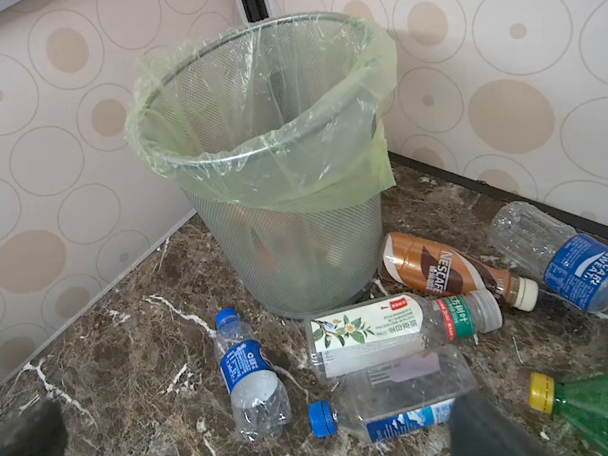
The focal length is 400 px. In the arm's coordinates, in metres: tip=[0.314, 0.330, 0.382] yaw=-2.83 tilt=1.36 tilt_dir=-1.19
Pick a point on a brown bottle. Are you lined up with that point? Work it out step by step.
Brown bottle: pixel (429, 266)
Spot straight below the gripper: below the picture
Error right in the picture ~ 0.116 m
Error up in the picture ~ 0.260 m
Picture right, in the arm's axes = (cos(yaw), sin(yaw)) = (cos(-2.83), sin(-2.83)) = (-0.952, -0.307)
Picture up, in the arm's axes = (-sin(yaw), cos(yaw)) = (0.307, -0.952)
Move = error right * picture right + error up * picture up = 0.116 * (-0.952, -0.307) + 0.260 * (0.307, -0.952) = (-0.031, -0.283) m
Target = tip + move = (0.314, 0.330) + (-0.031, -0.283) = (0.283, 0.047) m
Length of the move = sqrt((-0.031)**2 + (-0.283)**2) = 0.285 m
Lined up (within 0.02 m)? 0.285 >= 0.02, so no
